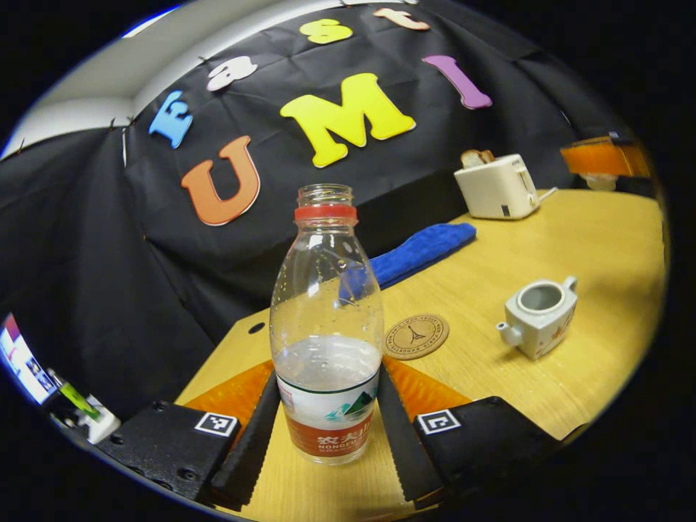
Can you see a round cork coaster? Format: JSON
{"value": true}

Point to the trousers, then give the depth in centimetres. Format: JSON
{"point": null, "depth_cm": null}

